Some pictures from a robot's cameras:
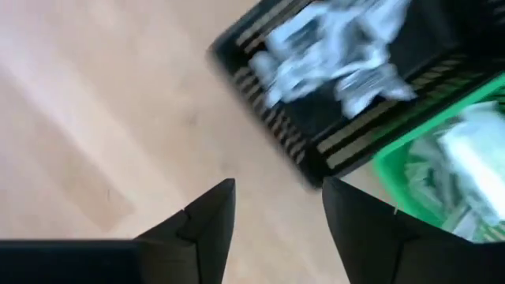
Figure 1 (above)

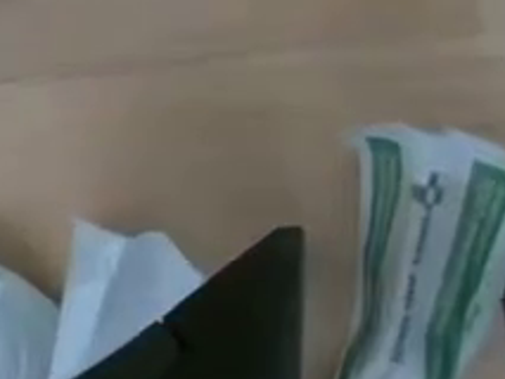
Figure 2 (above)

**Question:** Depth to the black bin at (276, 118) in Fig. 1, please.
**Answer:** I'd estimate 0.168 m.

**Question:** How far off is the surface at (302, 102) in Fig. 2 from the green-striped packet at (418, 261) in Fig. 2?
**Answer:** roughly 0.028 m

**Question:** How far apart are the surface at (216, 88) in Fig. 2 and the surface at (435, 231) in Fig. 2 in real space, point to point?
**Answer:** 0.036 m or so.

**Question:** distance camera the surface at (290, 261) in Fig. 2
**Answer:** Somewhere near 0.092 m.

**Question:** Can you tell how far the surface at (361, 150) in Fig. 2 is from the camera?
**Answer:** Maybe 0.107 m.

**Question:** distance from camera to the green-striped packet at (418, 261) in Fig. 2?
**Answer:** The camera is 0.108 m from the green-striped packet at (418, 261) in Fig. 2.

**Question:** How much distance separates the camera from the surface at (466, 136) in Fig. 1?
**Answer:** It's 0.158 m away.

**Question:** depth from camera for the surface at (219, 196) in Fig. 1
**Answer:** 0.083 m.

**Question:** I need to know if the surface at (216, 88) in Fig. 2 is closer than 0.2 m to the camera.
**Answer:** yes

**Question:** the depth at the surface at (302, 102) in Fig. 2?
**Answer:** The depth is 0.106 m.

